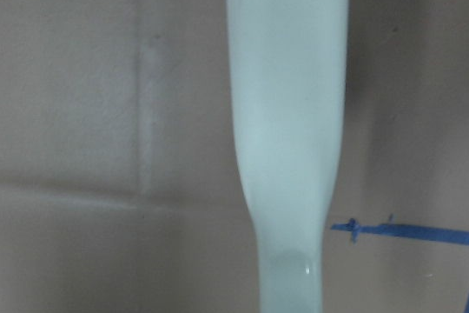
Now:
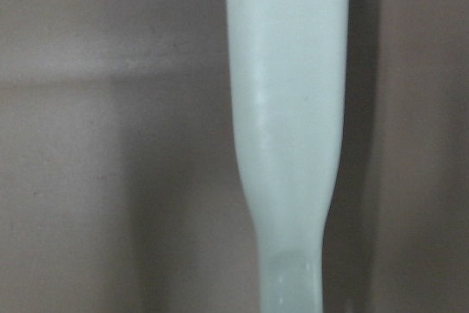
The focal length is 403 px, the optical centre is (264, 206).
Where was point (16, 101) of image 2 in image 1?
out of view
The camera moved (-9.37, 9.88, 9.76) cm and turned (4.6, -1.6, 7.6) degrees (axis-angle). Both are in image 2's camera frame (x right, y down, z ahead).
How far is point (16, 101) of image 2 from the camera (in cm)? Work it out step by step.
In image 1: out of view, so can't triangulate
Depth by eye ≈ 19.9 cm
